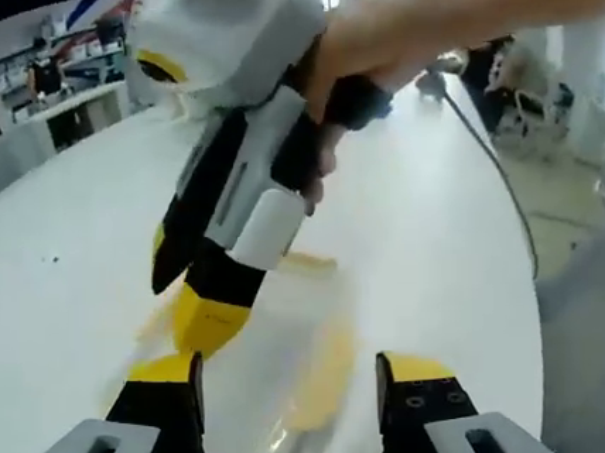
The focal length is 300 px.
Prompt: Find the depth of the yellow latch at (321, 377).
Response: 212 mm

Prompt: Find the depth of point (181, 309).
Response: 121 mm

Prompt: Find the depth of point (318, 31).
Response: 108 mm

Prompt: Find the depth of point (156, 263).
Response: 174 mm

